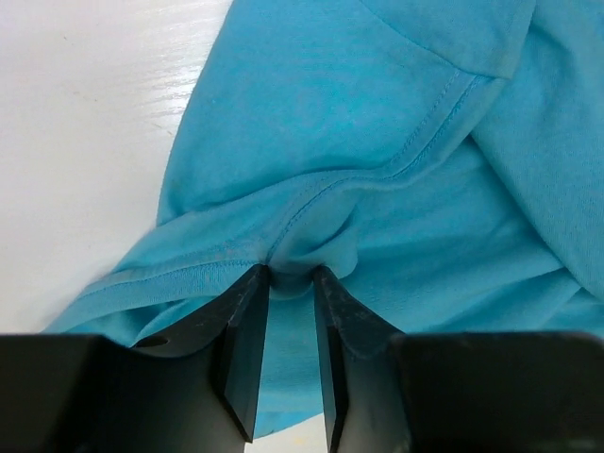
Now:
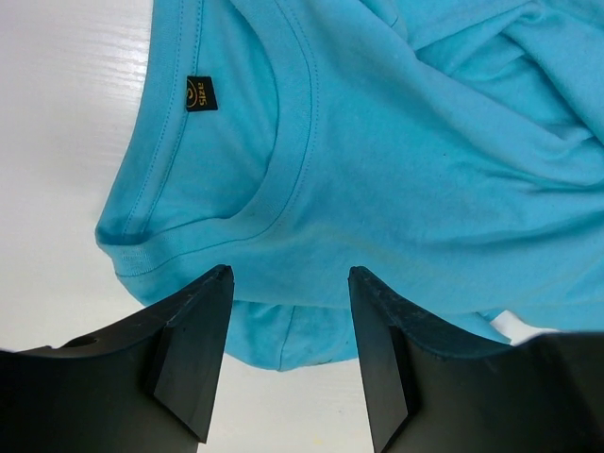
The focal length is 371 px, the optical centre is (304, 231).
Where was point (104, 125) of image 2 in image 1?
out of view
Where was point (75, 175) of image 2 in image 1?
out of view
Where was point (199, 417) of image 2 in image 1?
on the gripper
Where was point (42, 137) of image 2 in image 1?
out of view
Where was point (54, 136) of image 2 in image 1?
out of view
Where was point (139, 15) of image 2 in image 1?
out of view
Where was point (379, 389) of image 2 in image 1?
on the gripper
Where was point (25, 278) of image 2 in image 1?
out of view
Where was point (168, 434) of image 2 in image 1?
on the gripper
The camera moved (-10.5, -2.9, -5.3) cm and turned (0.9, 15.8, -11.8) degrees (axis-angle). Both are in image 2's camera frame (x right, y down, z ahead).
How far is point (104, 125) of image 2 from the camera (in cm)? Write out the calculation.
Match in image 1: out of view, so can't triangulate
Depth by eye: about 18.5 cm
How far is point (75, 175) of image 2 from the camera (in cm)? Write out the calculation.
Match in image 1: out of view, so can't triangulate
Depth by eye: about 19.3 cm
